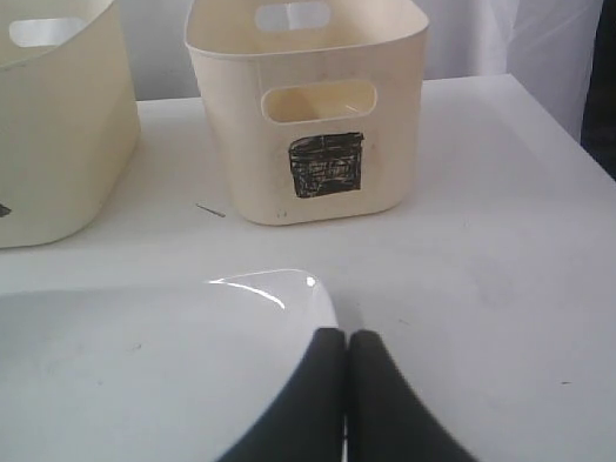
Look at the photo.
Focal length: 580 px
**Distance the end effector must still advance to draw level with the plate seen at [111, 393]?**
Around 17.4 centimetres.

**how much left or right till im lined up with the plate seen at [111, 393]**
13.1 centimetres left.

